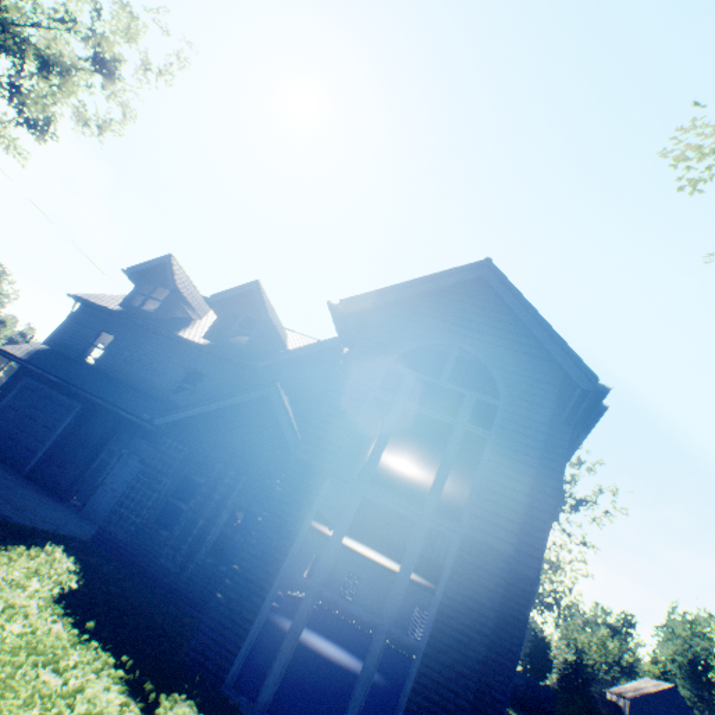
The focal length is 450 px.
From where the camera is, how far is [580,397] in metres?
8.06

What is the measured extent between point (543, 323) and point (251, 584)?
6.95 m

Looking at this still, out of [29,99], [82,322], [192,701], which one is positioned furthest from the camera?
[82,322]

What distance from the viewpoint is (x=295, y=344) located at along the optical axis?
2150 cm

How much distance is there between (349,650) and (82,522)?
35.6 ft

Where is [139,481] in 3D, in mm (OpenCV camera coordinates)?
(-6100, 3463, 12839)

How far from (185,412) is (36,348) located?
10.4 metres

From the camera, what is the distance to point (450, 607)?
6.99 meters

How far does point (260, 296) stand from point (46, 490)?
33.4 feet

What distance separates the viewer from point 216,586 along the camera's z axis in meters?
11.1

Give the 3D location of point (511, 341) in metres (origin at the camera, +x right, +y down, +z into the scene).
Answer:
(3.16, -0.35, 9.07)

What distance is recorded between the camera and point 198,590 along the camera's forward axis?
11169mm

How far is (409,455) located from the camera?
55.4 feet

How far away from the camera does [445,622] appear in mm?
6906

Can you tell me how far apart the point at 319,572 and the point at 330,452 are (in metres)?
1.99

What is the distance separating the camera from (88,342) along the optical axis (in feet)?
63.0

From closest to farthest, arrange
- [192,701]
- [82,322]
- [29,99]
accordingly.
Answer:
[192,701] < [29,99] < [82,322]

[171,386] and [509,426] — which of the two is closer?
[509,426]

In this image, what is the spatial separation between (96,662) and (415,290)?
8031 millimetres

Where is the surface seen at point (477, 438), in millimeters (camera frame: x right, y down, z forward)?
(3369, 2235, 12506)

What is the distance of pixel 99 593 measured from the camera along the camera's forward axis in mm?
8731

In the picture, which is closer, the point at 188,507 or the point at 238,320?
the point at 188,507

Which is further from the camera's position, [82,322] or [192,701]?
[82,322]
